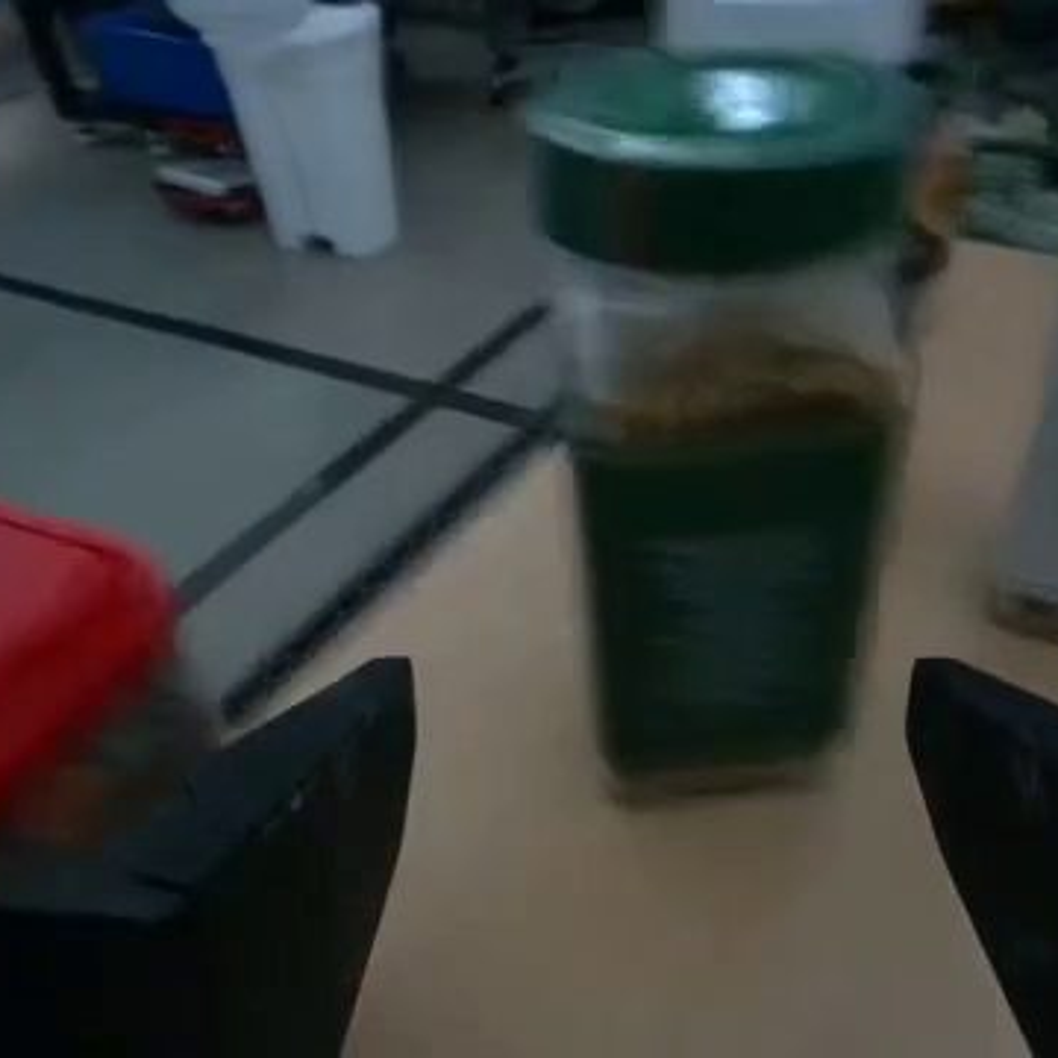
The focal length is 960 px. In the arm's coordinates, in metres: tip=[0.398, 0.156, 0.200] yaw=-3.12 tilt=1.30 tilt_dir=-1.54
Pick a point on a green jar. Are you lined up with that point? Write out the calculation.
Green jar: pixel (727, 412)
Going straight down, the gripper lands at: (666, 959)
Error right in the image: about 0.009 m
Error up in the image: about 0.022 m
Image right, in the arm's axes = (cos(yaw), sin(yaw)) = (cos(-3.12), sin(-3.12)) = (-1.000, -0.022)
Image up, in the arm's axes = (-sin(yaw), cos(yaw)) = (0.022, -1.000)
Move = error right * image right + error up * image up = 0.009 * (-1.000, -0.022) + 0.022 * (0.022, -1.000) = (-0.009, -0.022) m
New position = tip + move = (0.398, 0.156) + (-0.009, -0.022) = (0.389, 0.134) m
Distance to move = sqrt((-0.009)^2 + (-0.022)^2) = 0.024 m
Lined up (within 0.02 m)? 0.024 >= 0.02, so no
